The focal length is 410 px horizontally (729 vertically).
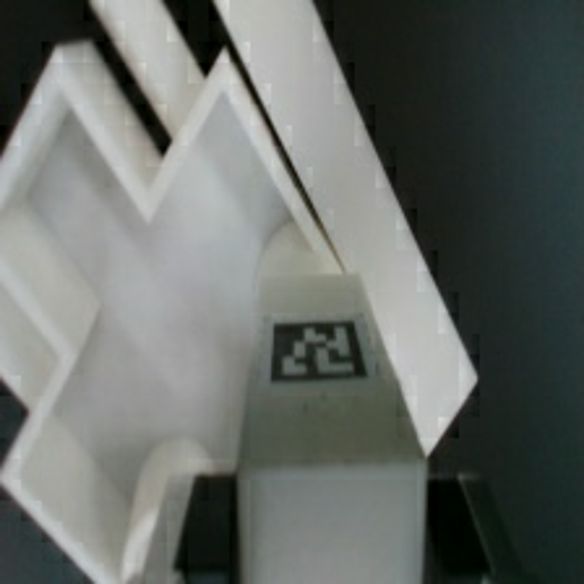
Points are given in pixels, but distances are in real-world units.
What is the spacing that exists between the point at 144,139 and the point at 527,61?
0.480ft

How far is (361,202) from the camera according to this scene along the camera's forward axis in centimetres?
13.1

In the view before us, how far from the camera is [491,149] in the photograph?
167 millimetres

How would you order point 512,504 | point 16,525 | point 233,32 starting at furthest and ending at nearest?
point 512,504, point 16,525, point 233,32

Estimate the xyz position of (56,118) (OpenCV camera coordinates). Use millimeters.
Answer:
(-76, -30, 130)

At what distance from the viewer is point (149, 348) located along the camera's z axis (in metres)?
0.158

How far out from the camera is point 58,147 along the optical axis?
0.141 metres

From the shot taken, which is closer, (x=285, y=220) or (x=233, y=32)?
(x=233, y=32)

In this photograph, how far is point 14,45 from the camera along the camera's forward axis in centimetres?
13.3

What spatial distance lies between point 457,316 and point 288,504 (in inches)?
5.25

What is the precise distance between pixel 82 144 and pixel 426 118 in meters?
0.125

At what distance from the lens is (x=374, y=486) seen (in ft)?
0.219

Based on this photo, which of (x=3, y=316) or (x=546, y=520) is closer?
(x=3, y=316)

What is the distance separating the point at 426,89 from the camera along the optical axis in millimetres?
158

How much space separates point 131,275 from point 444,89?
4.90 inches

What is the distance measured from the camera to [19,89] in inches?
5.32

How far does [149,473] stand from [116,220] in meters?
0.055

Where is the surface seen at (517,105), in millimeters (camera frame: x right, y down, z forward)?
(88, -41, 165)

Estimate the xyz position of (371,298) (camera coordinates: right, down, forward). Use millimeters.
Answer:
(25, 2, 138)

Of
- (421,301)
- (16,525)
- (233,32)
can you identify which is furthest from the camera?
(16,525)

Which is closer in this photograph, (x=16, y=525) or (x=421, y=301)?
(x=421, y=301)

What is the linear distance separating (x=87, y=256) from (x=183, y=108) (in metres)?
0.049

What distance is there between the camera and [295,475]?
0.066 metres
